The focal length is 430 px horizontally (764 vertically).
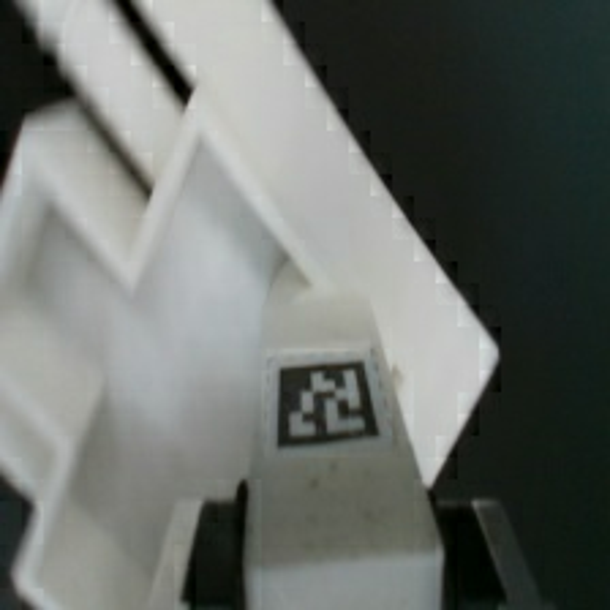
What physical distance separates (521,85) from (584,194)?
0.108ft

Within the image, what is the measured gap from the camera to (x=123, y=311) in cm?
14.8

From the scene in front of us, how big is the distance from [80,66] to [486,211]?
0.130 metres

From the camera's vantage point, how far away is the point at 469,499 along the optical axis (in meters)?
0.171

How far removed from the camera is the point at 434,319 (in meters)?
0.124

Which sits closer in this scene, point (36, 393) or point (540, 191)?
point (36, 393)

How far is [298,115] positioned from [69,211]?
0.063m

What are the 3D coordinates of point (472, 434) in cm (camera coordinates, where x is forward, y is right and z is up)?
(16.6, 6.3, -2.9)

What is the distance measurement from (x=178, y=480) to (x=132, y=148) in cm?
7.2

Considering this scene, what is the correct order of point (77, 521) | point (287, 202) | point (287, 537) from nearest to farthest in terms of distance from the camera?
point (287, 537)
point (287, 202)
point (77, 521)

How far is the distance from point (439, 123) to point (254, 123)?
67mm

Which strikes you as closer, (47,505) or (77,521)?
(47,505)

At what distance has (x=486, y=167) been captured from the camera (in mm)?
147

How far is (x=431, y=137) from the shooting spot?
0.475 feet

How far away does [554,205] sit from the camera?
0.495ft

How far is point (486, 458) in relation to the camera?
0.168 metres

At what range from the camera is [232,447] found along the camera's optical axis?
0.158 meters

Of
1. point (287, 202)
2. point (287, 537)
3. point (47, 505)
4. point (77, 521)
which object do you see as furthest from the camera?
point (77, 521)

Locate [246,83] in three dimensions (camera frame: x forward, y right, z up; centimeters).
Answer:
(11.0, -1.6, 3.1)

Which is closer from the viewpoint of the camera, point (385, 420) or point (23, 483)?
point (385, 420)

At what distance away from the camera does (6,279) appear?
0.132 meters

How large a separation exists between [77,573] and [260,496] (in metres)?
0.112

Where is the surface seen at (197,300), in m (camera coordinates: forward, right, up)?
(0.148, -0.038, 0.000)
